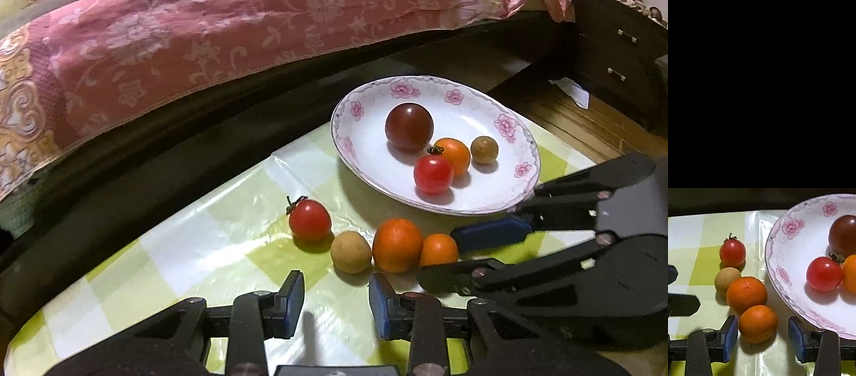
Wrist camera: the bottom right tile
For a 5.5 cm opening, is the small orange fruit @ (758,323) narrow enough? Yes
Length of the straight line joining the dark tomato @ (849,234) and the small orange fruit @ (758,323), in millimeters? 115 mm
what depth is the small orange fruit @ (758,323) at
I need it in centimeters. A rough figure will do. 15 cm
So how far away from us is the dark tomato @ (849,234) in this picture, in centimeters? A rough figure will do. 19 cm
